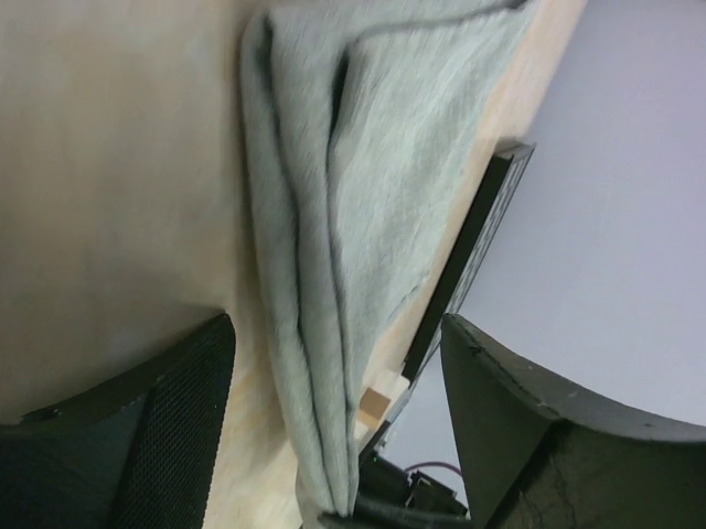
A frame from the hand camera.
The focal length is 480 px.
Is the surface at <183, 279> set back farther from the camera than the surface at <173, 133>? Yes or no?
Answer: Yes
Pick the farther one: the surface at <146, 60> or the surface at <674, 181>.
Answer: The surface at <674, 181>
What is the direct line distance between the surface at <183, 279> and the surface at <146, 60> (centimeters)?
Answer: 6 centimeters
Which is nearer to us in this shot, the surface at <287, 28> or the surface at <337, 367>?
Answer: The surface at <287, 28>
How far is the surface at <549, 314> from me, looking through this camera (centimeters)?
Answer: 83 centimeters
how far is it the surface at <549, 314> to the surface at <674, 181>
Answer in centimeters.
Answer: 28 centimeters
